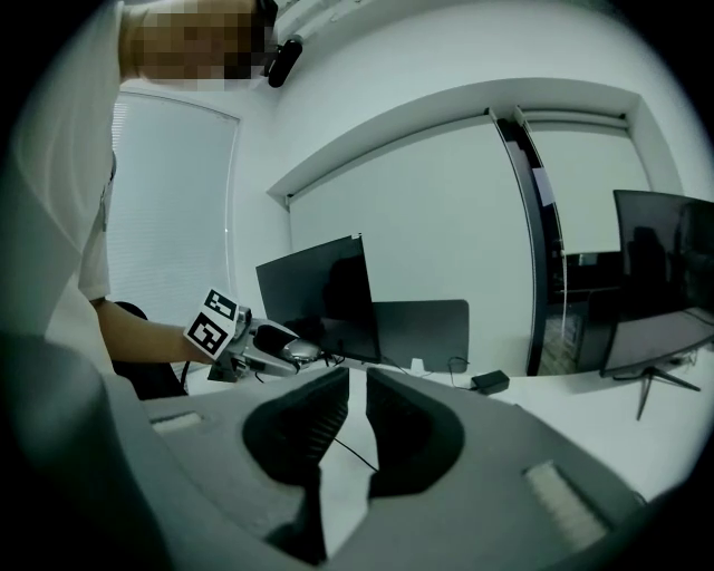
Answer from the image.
Q1. From the camera, how far is the point at (x=302, y=148)? No need to be exact.
A1. The camera is 806 mm from the point at (x=302, y=148).

Q2. How far into the scene is the point at (x=427, y=144), counting from the camera? No need to be exact.
A2. It's 597 mm away.

Q3. Please tell me the depth of the mouse @ (x=292, y=351) as seen from the camera. No need to be exact.
A3. Its depth is about 266 mm.

